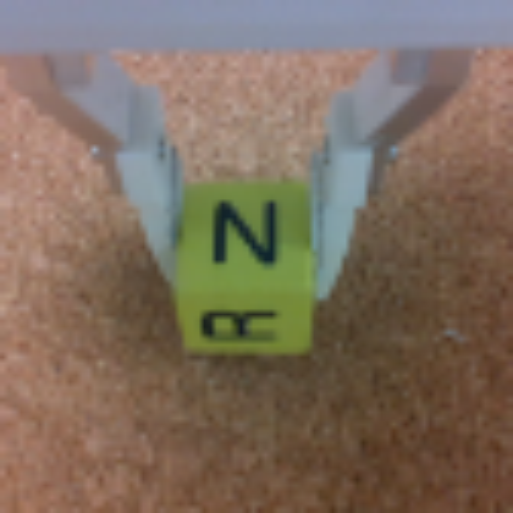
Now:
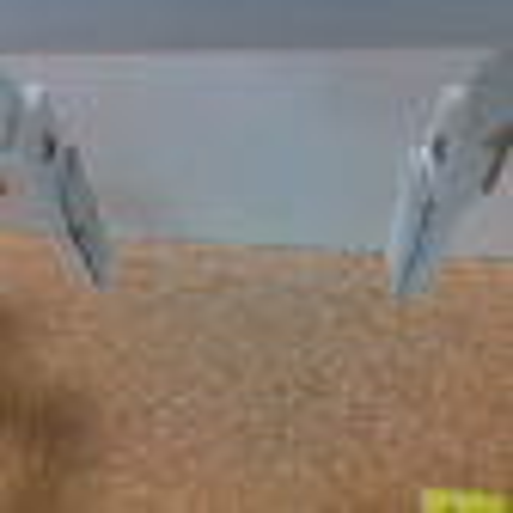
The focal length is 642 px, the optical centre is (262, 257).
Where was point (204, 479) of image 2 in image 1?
out of view
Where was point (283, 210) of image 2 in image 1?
out of view
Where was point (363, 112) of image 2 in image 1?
out of view
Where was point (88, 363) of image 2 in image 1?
out of view
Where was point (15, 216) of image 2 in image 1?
out of view
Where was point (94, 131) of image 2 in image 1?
out of view
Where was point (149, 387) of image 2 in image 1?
out of view
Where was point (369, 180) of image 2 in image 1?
out of view
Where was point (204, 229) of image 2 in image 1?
out of view
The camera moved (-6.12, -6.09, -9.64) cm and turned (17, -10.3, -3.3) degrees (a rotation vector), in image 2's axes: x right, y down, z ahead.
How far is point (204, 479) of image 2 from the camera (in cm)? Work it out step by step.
Same point in image 1: out of view, so can't triangulate
Estimated depth: about 32.8 cm
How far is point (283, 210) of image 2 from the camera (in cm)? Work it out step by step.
Same point in image 1: out of view, so can't triangulate
Estimated depth: about 45.3 cm
